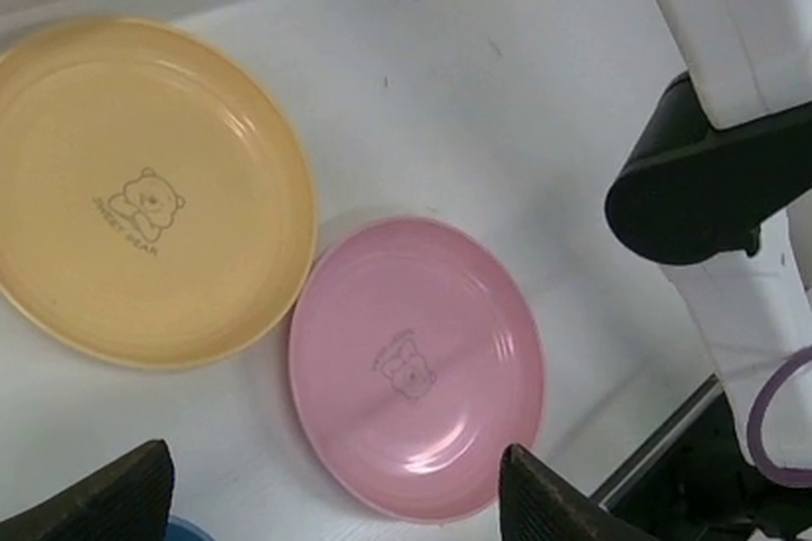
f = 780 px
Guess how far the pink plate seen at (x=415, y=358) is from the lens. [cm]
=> 51.8
